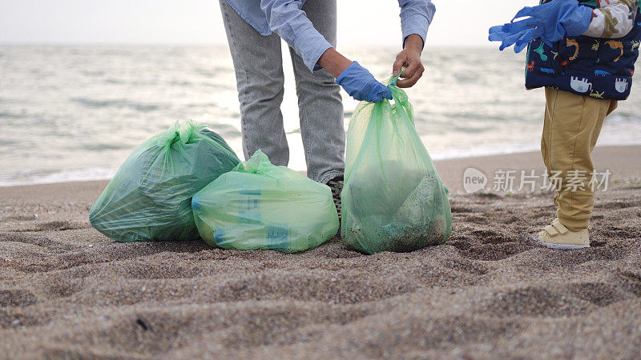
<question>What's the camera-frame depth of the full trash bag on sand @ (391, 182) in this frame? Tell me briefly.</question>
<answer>About 2.31 m from the camera.</answer>
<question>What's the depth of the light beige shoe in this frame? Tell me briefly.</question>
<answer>About 2.41 m from the camera.</answer>
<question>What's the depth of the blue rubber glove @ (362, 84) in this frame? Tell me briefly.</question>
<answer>About 2.28 m from the camera.</answer>
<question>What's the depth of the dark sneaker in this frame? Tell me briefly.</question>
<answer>About 2.71 m from the camera.</answer>
